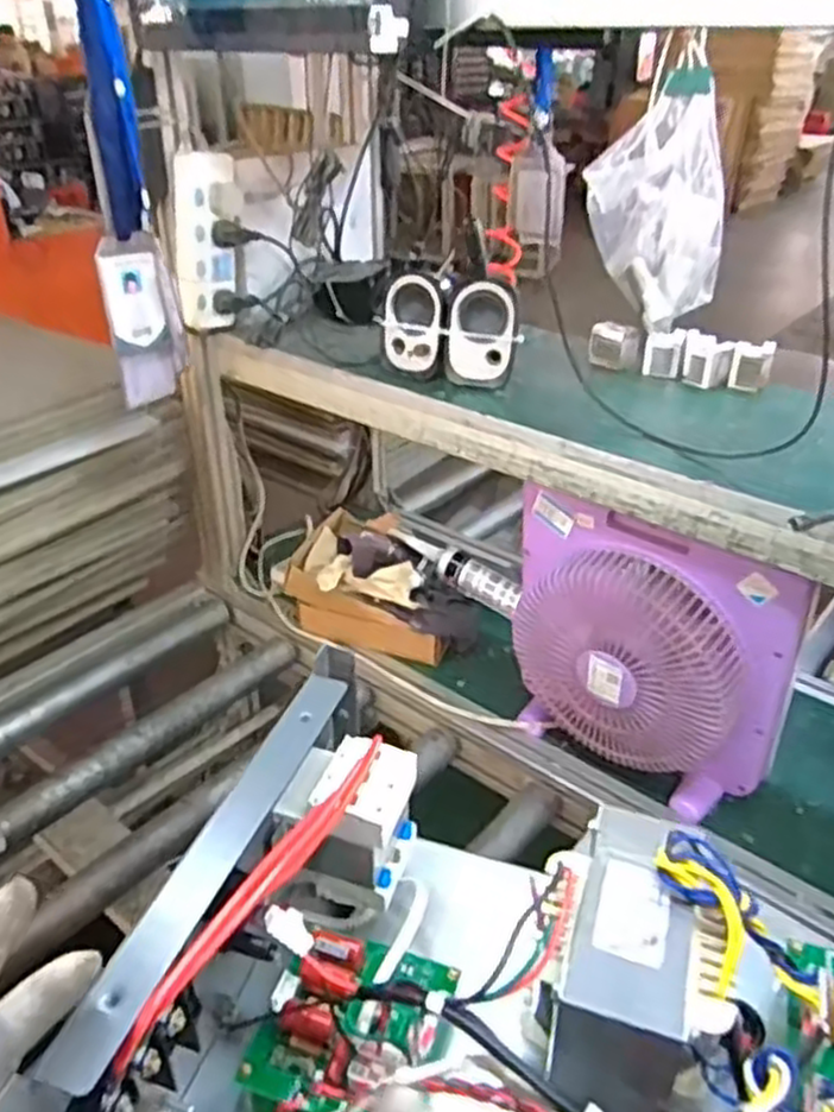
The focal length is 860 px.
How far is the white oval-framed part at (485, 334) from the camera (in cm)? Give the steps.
Edges: (487, 279), (472, 388)
Real size ≈ 12.7 cm
Apparent size = sqrt((487 - 472)^2 + (388 - 279)^2) = 110 px
Depth = focal length * real size / apparent size = 860 * 12.7 / 110 = 99.3 cm
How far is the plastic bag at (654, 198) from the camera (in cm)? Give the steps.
Edges: (660, 60), (684, 316)
Real size ≈ 31.1 cm
Apparent size = sqrt((684 - 660)^2 + (316 - 60)^2) = 257 px
Depth = focal length * real size / apparent size = 860 * 31.1 / 257 = 104.1 cm
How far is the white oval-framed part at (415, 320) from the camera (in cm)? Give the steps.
Edges: (414, 273), (410, 376)
Real size ≈ 11.9 cm
Apparent size = sqrt((414 - 410)^2 + (376 - 273)^2) = 103 px
Depth = focal length * real size / apparent size = 860 * 11.9 / 103 = 99.4 cm
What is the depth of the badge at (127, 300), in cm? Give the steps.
Edges: (126, 253), (144, 349)
Real size ≈ 10.3 cm
Apparent size = sqrt((144 - 126)^2 + (349 - 253)^2) = 98 px
Depth = focal length * real size / apparent size = 860 * 10.3 / 98 = 90.4 cm
